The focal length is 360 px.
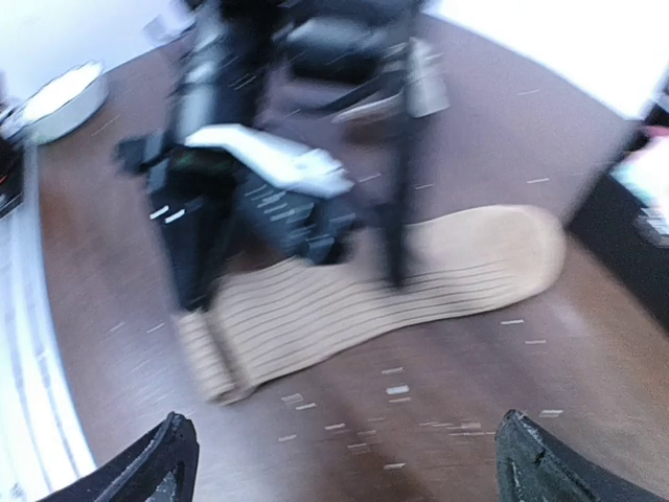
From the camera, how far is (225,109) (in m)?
0.183

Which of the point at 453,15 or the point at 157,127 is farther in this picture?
the point at 453,15

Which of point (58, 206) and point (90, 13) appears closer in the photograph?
point (58, 206)

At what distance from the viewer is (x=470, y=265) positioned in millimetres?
242

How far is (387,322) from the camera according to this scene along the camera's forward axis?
0.219 metres

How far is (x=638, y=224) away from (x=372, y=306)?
200 millimetres

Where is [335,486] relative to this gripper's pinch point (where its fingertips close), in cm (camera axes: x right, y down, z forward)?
(-0.4, 7.4, 7.0)

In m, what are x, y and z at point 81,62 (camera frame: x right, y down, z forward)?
(-0.460, -0.332, 0.453)

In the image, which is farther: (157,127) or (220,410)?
(157,127)

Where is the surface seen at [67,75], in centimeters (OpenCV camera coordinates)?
(-40.7, -25.8, 37.7)

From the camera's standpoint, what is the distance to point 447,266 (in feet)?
0.795

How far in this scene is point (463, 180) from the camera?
0.292 meters

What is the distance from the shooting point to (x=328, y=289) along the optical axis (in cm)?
23.2

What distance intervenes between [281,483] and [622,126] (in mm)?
572

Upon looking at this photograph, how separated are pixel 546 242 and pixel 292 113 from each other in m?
0.271

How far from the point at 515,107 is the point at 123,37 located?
0.650m

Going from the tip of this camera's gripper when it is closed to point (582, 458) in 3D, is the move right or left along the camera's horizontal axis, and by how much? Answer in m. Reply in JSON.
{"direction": "right", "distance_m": 0.055}

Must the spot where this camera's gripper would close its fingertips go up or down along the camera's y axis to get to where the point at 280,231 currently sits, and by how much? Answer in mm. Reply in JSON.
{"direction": "up", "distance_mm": 61}

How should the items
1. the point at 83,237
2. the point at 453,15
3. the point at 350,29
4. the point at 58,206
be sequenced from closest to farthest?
the point at 350,29
the point at 83,237
the point at 58,206
the point at 453,15

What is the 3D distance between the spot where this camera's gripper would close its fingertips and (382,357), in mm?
116

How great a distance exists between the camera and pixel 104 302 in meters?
0.224

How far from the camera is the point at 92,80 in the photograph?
0.364 meters

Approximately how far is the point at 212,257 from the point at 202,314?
4.5 centimetres

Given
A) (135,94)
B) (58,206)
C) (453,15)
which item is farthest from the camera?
(453,15)

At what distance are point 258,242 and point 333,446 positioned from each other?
0.488 feet

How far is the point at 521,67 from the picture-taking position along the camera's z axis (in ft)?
1.458

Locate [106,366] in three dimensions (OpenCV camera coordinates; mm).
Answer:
(-159, 80, 196)
